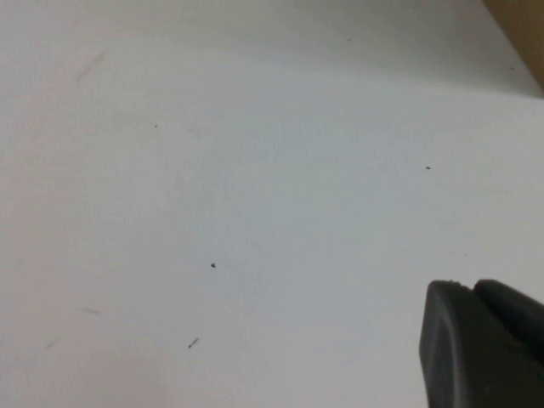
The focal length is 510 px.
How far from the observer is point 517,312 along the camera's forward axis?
97 mm

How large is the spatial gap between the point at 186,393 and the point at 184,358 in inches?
0.60

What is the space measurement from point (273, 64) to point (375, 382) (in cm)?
24.2

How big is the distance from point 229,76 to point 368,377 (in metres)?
0.232

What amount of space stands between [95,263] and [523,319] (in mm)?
213

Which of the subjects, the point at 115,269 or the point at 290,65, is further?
the point at 290,65

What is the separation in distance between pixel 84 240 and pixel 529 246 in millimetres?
231

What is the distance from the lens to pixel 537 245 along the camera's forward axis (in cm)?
26.8

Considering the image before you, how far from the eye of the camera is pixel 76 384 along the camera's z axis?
0.225 meters

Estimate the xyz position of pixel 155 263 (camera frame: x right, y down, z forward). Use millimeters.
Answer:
(-56, 27, 261)

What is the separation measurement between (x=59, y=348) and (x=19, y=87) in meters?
0.212

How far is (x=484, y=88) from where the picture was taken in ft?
1.184

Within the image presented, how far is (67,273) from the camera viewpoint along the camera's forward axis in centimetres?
25.8

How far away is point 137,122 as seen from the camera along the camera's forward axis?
33.5 cm

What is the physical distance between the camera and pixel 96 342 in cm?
23.5

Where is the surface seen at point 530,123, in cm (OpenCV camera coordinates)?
(17.2, -5.7, 33.9)

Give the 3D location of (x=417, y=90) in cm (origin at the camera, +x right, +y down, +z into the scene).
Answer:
(10.5, -8.3, 35.8)

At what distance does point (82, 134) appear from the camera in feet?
1.075

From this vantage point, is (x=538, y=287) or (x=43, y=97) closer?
(x=538, y=287)

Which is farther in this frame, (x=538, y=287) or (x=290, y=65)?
(x=290, y=65)

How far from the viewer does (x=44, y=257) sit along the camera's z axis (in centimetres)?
26.4
